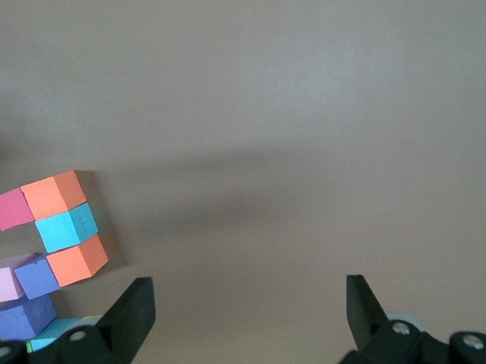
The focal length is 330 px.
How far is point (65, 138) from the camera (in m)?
0.580
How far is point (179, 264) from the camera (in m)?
0.616
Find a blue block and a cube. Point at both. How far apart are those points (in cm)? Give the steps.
Blue block: pixel (63, 230), depth ≈ 54.2 cm
Cube: pixel (15, 213), depth ≈ 53.8 cm
Offset in the image plane ≈ 8.1 cm
Depth offset = 54.2 − 53.8 = 0.4 cm
Total distance = √(offset in the image plane² + depth offset²) = √(8.1² + 0.4²) = 8.1 cm
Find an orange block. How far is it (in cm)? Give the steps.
Pixel: (53, 195)
Opposite edges: (48, 177), (59, 213)
Size in pixels = √((59 − 48)² + (213 − 177)²) = 38 px
True size ≈ 6.1 cm
Depth = focal length × true size / size in pixels = 330 × 6.1 / 38 = 53.0 cm
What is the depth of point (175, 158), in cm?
58.6
